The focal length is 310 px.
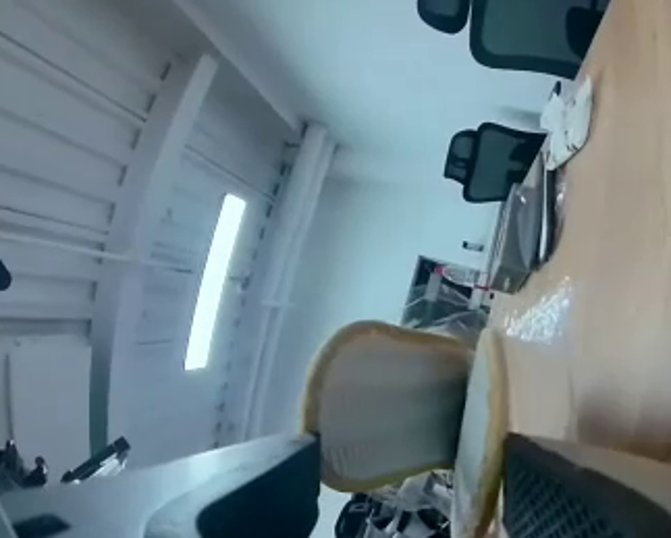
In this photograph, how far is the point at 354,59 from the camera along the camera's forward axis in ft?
5.815

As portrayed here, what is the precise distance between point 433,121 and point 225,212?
63.20 inches

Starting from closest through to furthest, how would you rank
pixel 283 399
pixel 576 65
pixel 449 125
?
pixel 576 65 → pixel 449 125 → pixel 283 399

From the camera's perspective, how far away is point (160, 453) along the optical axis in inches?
103.30

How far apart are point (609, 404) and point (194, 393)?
3.452 m

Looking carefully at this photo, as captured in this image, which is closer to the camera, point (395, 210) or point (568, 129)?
point (568, 129)

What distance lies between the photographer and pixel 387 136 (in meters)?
2.609

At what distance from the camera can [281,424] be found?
346.3 centimetres

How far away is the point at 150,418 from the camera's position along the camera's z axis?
2.502 m

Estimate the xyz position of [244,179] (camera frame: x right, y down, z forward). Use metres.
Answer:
(-0.893, -0.857, 3.034)

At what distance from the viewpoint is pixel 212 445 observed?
3341 mm

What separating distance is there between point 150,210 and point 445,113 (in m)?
2.045

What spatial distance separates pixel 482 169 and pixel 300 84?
150.0 cm

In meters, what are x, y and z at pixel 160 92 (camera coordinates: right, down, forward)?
(-1.242, -1.208, 1.985)

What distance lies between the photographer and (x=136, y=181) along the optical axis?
193.0 centimetres

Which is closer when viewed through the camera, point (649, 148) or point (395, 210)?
point (649, 148)

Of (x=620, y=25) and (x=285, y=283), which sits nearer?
(x=620, y=25)

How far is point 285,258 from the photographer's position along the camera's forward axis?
295.5cm

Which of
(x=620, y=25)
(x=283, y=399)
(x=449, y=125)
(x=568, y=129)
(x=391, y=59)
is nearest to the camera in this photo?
(x=620, y=25)

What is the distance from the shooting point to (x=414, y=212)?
313.6 centimetres

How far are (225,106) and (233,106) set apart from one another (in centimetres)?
10.4

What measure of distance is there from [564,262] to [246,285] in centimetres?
255.8

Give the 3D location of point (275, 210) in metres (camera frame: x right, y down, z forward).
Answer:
(-0.664, -0.633, 3.477)
